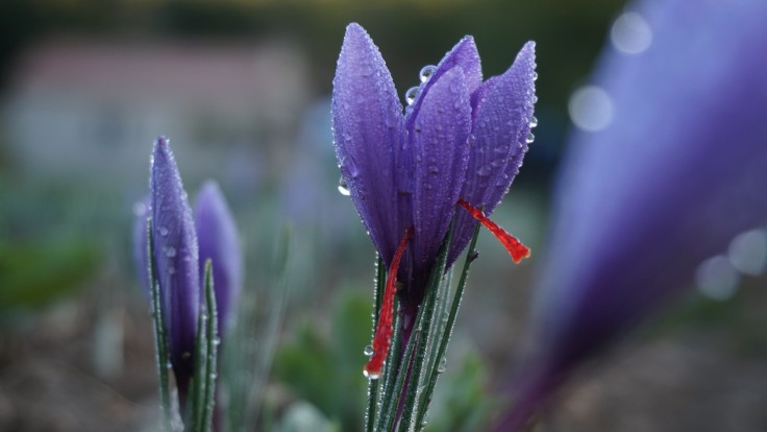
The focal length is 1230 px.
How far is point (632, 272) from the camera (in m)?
0.196
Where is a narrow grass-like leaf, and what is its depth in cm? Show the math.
Pixel: (199, 375)
Opposite edges: (195, 431), (205, 268)
Span in pixels = sqrt((205 - 195)^2 + (431 - 268)^2) = 163 px
Physical span ≈ 2.4 cm
Depth = focal length * physical span / span in pixels = 1230 * 2.4 / 163 = 18.1 cm
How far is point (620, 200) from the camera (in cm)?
19.1
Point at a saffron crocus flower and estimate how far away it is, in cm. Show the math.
Pixel: (426, 149)
Opposite edges: (404, 337), (467, 37)
Span in pixels = sqrt((467 - 404)^2 + (337 - 37)^2) = 307 px
Physical span ≈ 4.2 cm
Depth = focal length * physical span / span in pixels = 1230 * 4.2 / 307 = 16.8 cm
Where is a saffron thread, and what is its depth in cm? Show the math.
Pixel: (386, 314)
Opposite edges: (372, 379), (405, 230)
Span in pixels = sqrt((405 - 372)^2 + (379 - 230)^2) = 153 px
Physical span ≈ 2.0 cm
Depth = focal length * physical span / span in pixels = 1230 * 2.0 / 153 = 16.1 cm
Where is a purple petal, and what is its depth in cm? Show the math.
Pixel: (174, 258)
Opposite edges: (164, 137), (184, 389)
Span in pixels = sqrt((184 - 164)^2 + (389 - 137)^2) = 253 px
Physical span ≈ 3.8 cm
Depth = focal length * physical span / span in pixels = 1230 * 3.8 / 253 = 18.5 cm
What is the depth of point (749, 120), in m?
0.179
